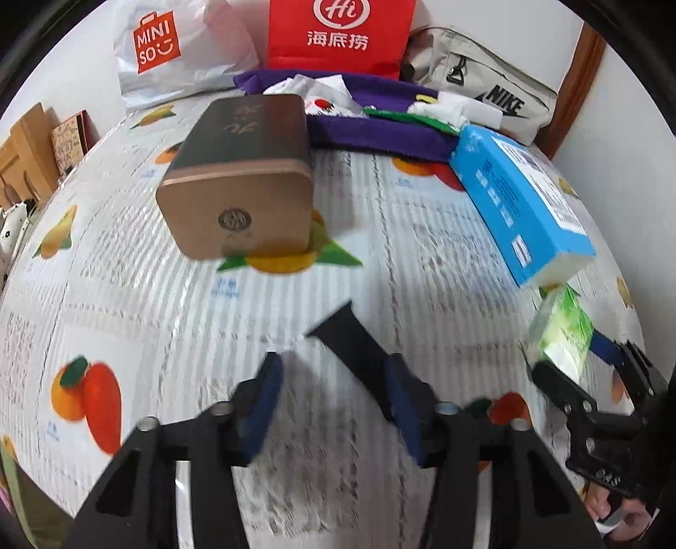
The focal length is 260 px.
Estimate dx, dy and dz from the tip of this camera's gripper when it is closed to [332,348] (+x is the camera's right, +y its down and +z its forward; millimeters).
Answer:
(-1, -6, 0)

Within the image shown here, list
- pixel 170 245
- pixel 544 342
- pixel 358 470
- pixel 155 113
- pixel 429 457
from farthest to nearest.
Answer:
pixel 155 113 → pixel 170 245 → pixel 544 342 → pixel 358 470 → pixel 429 457

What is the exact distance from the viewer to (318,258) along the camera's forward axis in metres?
0.157

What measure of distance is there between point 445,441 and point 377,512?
6.7cm

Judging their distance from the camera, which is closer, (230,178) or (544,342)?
(230,178)

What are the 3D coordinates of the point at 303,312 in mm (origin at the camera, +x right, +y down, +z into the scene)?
(-16, 10, 139)

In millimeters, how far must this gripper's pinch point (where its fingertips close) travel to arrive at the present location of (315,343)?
13

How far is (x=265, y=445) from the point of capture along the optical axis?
102 millimetres

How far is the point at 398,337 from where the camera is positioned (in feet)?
0.455

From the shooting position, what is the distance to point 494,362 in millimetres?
137

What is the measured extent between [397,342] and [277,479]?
0.094 m

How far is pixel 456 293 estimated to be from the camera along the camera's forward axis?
6.18 inches

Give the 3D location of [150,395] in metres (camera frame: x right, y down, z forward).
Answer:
(-0.094, 0.053, 0.101)

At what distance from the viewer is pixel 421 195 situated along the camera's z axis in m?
0.204

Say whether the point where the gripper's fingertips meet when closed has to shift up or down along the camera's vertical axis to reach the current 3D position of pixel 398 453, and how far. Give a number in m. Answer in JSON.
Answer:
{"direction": "down", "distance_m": 0.044}

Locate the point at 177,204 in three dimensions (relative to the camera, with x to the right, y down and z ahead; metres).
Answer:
(-0.077, -0.044, 0.105)

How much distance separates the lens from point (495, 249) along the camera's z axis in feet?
0.612

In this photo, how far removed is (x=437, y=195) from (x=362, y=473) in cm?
21.7

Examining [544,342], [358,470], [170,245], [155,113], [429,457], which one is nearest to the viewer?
[429,457]

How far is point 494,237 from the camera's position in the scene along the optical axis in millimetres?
190

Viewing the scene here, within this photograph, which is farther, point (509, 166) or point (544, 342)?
point (509, 166)

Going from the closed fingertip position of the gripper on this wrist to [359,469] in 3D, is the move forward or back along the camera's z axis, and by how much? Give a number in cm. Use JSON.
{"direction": "back", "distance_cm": 2.9}

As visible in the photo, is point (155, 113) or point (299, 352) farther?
point (155, 113)

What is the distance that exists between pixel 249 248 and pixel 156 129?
0.279m

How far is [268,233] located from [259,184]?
0.108ft

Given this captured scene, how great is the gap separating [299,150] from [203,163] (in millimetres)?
48

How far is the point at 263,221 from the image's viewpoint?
0.419 feet
